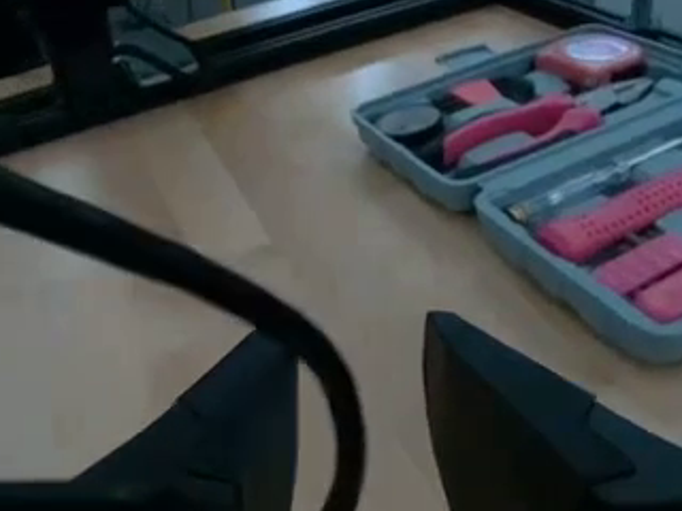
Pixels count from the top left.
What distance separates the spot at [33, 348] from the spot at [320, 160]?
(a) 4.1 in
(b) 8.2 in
(b) 8.2 in
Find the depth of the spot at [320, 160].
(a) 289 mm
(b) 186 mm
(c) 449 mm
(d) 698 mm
(c) 449 mm
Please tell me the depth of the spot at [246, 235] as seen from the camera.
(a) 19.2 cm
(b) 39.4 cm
(b) 39.4 cm
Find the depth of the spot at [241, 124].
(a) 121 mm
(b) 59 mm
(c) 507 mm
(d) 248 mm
(c) 507 mm
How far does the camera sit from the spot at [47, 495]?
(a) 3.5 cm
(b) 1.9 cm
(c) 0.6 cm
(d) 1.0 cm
(a) 3.5 cm
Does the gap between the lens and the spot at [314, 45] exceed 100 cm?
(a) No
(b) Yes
(a) No
